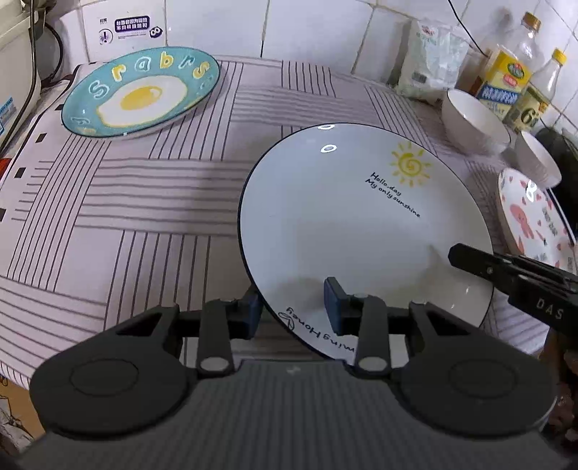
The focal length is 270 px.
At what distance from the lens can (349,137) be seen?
0.692ft

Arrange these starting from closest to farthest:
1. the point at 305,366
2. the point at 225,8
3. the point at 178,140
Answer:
1. the point at 305,366
2. the point at 178,140
3. the point at 225,8

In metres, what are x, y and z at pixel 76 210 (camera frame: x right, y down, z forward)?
(-0.187, -0.015, 0.181)

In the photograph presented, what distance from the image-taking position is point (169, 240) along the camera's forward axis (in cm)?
18.5

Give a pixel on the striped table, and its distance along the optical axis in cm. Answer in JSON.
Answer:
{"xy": [144, 224], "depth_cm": 18.8}

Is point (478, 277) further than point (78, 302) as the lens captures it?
Yes

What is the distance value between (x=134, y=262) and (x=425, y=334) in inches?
7.24

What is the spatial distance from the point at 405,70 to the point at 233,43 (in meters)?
0.271

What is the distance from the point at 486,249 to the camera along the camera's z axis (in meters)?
0.177

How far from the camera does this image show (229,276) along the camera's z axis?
0.592 ft

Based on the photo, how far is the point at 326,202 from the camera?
194 mm

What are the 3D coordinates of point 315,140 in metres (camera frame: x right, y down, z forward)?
(0.019, -0.068, 0.199)

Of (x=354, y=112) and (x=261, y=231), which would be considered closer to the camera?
(x=261, y=231)

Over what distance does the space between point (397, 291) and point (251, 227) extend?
0.362ft

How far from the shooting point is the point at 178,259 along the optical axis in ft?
0.589

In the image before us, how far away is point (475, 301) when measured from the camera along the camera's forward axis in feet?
0.529

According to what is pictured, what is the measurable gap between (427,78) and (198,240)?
15.47 inches

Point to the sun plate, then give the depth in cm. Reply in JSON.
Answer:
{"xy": [361, 231], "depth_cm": 19.6}

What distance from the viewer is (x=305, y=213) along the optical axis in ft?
0.598
